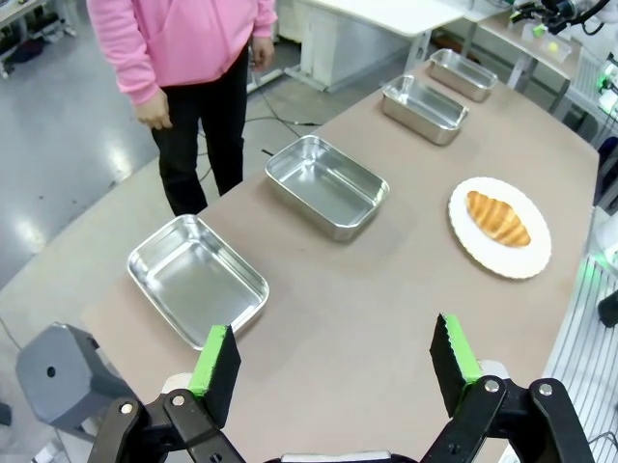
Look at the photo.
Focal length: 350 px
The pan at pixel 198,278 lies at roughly forty-nine centimetres from the camera.
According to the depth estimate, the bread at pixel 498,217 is fifty-five centimetres from the camera.
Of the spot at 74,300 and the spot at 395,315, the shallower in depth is the spot at 395,315.
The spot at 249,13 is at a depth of seventy-five centimetres.
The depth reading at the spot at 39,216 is one hundred fifty-eight centimetres.
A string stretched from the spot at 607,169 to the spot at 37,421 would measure three hundred thirty-nine centimetres.
